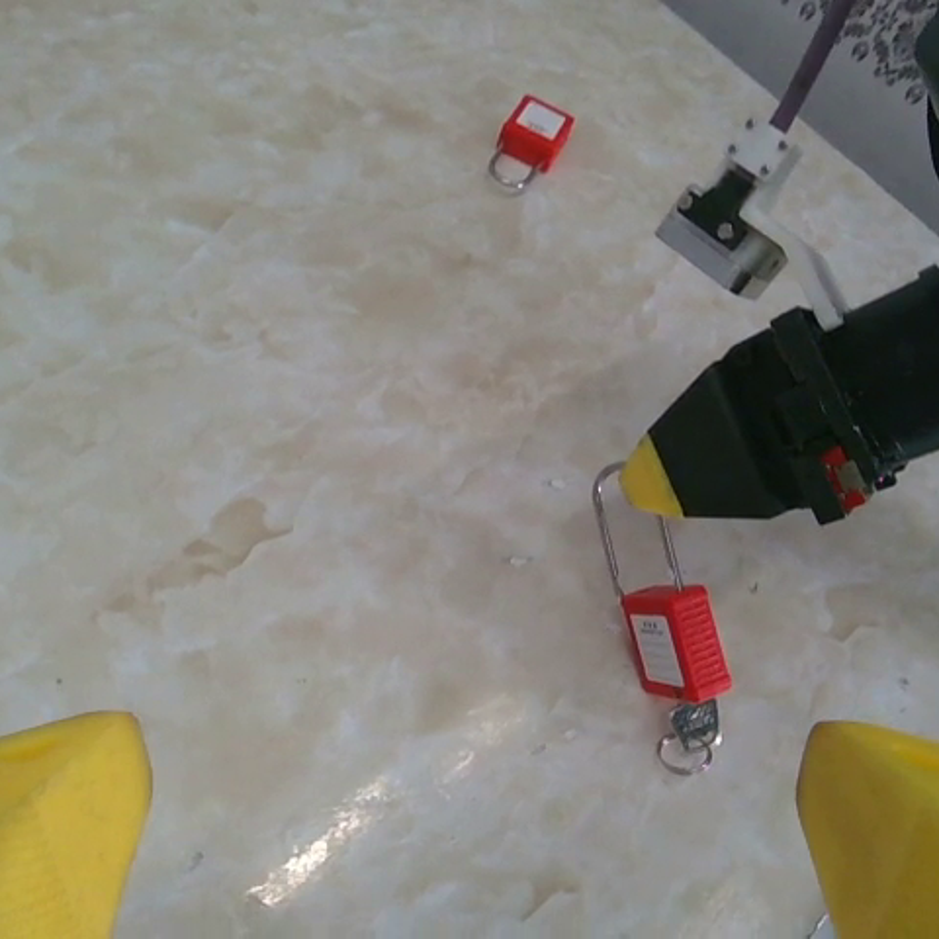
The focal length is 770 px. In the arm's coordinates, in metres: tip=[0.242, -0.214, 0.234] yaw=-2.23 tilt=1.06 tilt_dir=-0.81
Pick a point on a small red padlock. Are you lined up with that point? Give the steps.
Small red padlock: pixel (670, 621)
Going straight down, the gripper lands at: (301, 902)
Offset right in the picture ≈ 0.134 m
Offset up in the picture ≈ 0.105 m
Picture right, in the arm's axes = (cos(yaw), sin(yaw)) = (cos(-2.23), sin(-2.23)) = (-0.612, -0.790)
Picture up, in the arm's axes = (-sin(yaw), cos(yaw)) = (0.790, -0.612)
Move = offset right × picture right + offset up × picture up = 0.134 × (-0.612, -0.790) + 0.105 × (0.790, -0.612) = (0.001, -0.170) m
New position = tip + move = (0.242, -0.214) + (0.001, -0.170) = (0.243, -0.384) m
Length of the move = √(0.001² + (-0.170)²) = 0.170 m
Lined up (within 0.02 m)? 0.170 ≥ 0.02, so no
